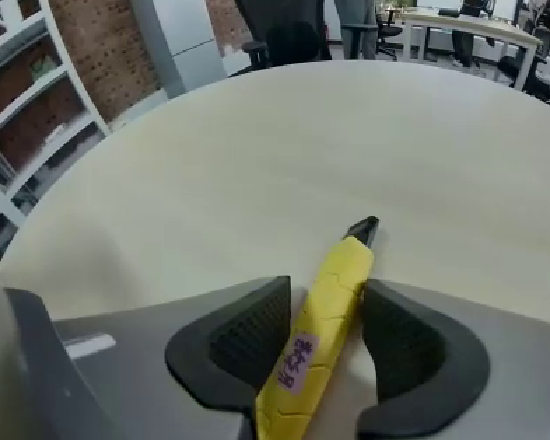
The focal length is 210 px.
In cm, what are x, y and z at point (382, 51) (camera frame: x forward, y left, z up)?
(213.5, -146.0, 240.2)

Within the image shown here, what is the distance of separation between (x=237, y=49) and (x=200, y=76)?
123.3cm

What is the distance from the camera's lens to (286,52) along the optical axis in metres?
1.01

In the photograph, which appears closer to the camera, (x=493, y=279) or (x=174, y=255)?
(x=493, y=279)

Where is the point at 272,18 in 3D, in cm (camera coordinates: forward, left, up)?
(85.9, 7.7, 108.9)

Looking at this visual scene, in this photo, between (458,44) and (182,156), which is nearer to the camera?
(182,156)

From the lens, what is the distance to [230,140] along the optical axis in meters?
0.25

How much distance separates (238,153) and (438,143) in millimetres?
216

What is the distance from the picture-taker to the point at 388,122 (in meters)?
0.20

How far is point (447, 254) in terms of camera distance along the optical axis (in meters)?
0.11

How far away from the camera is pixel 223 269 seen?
0.504 ft

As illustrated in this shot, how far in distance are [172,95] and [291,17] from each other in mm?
1820

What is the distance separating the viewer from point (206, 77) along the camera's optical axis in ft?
6.40

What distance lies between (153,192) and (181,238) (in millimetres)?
88

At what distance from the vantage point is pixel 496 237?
0.10 metres

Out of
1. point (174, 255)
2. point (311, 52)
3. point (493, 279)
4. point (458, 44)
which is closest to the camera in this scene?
point (493, 279)

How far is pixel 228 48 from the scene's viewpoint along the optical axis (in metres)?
2.46

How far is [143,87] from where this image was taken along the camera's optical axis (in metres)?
2.02

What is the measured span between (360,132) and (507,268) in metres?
0.18

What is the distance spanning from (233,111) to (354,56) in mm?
1079

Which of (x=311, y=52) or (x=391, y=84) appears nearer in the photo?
(x=391, y=84)

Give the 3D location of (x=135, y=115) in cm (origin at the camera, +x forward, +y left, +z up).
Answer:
(212.3, 167.2, 110.0)

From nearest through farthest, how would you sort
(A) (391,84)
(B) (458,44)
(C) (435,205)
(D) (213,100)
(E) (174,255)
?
1. (C) (435,205)
2. (E) (174,255)
3. (A) (391,84)
4. (D) (213,100)
5. (B) (458,44)
